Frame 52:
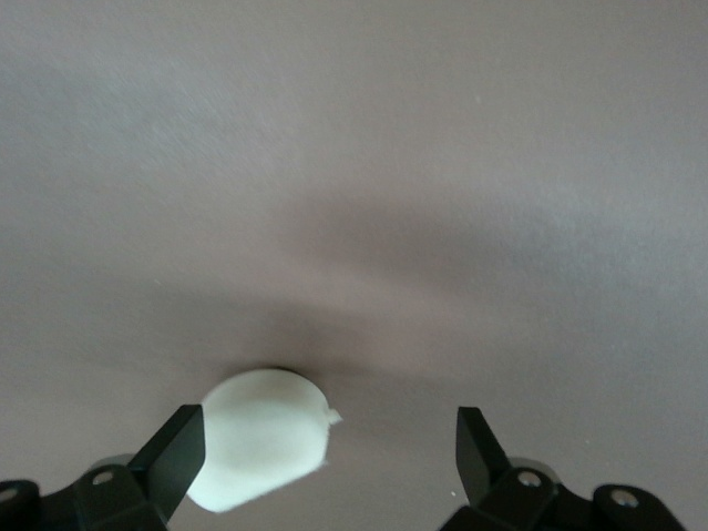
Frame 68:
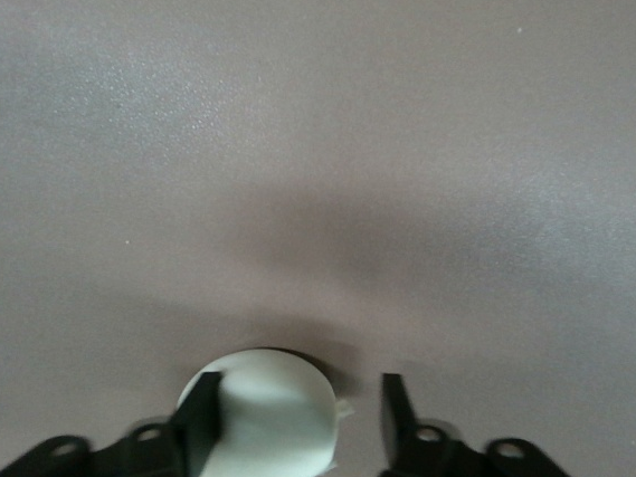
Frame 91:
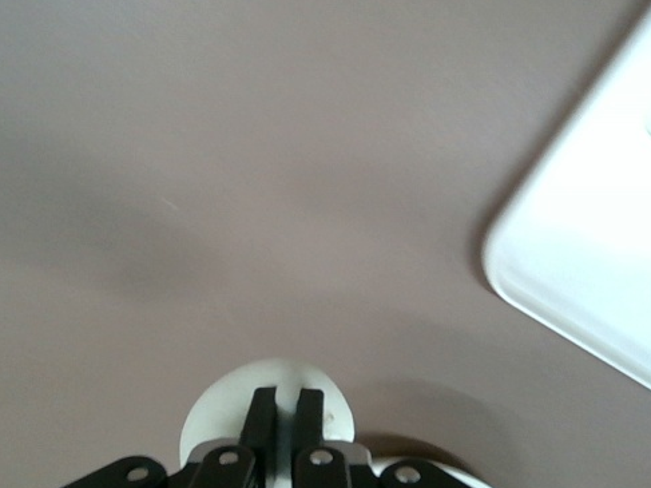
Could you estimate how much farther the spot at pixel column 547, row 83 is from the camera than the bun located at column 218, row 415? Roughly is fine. 12 centimetres
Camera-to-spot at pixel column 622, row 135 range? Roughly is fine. 29 centimetres
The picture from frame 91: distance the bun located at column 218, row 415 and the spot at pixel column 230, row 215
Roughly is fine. 15 centimetres
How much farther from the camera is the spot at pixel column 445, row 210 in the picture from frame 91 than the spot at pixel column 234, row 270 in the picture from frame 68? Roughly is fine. 14 centimetres
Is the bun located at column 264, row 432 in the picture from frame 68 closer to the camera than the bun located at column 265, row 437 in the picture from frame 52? Yes
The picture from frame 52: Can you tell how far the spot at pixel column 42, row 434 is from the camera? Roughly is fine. 20 centimetres
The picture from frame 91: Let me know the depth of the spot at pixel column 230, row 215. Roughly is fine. 29 centimetres
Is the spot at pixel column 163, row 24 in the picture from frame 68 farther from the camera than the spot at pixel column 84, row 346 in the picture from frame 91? No
